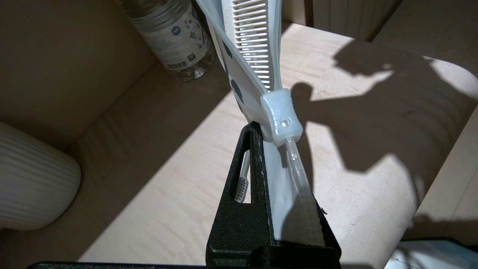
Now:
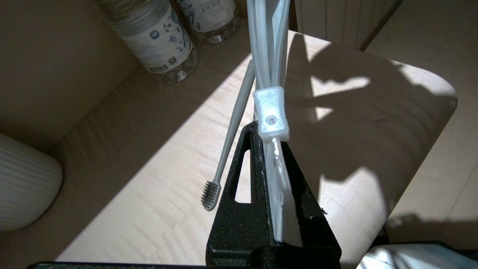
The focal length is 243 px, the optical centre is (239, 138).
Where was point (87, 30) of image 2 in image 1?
[105, 28]
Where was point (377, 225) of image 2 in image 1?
[409, 215]
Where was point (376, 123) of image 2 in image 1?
[403, 116]
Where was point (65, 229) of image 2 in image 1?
[87, 227]
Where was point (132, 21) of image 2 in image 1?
[154, 17]
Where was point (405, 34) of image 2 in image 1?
[405, 33]
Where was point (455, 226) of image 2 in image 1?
[462, 223]
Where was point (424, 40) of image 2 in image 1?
[424, 39]
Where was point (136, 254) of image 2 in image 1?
[164, 251]
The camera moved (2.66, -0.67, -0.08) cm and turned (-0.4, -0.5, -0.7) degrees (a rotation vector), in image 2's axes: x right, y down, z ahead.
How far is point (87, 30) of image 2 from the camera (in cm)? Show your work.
Match in image 1: (105, 28)
Lens distortion: small
With the camera's turn undone = (105, 28) rotated by (0.4, 0.5, 0.7) degrees = (109, 25)
Shift in x = 109 - 87 = 22 px
Pixels from centre = 109 - 239 = -130 px
Depth = (focal length * move right - pixels from centre * move ahead) / shift = (243 * 2.66 - (-130) * (-0.08)) / 22 = (646.38 - 10.4) / 22 = 635.98 / 22 = 28.9 cm
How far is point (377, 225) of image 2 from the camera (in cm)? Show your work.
Match in image 1: (409, 215)
Lens distortion: small
With the camera's turn undone = (409, 215) rotated by (0.4, 0.5, 0.7) degrees = (411, 216)
Shift in x = 411 - 377 = 34 px
Pixels from centre = 411 - 239 = 172 px
Depth = (focal length * move right - pixels from centre * move ahead) / shift = (243 * 2.66 - 172 * (-0.08)) / 34 = (646.38 - (-13.76)) / 34 = 660.14 / 34 = 19.4 cm
